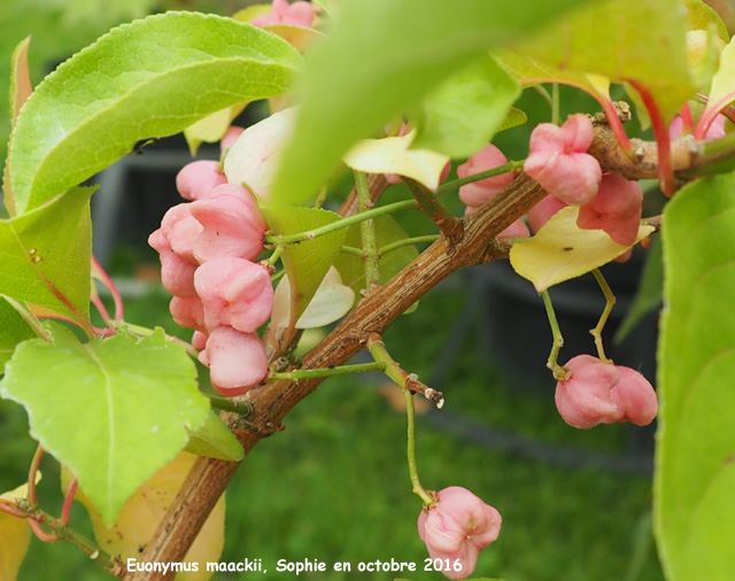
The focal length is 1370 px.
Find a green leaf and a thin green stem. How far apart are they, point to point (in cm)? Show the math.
Green leaf: at (138, 95), depth ≈ 15.4 cm
Thin green stem: at (409, 411), depth ≈ 17.0 cm
Gap in the image plane ≈ 4.8 cm
Depth gap = 17.0 - 15.4 = 1.6 cm
Distance = sqrt(gap in the image plane^2 + depth gap^2) = sqrt(4.8^2 + 1.6^2) = 5.1 cm
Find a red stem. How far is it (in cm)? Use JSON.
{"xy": [659, 139], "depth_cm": 15.2}
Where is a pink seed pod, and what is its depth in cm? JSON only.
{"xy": [565, 160], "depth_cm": 15.4}
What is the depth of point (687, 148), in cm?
15.2
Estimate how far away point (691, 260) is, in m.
0.145
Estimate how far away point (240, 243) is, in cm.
16.8
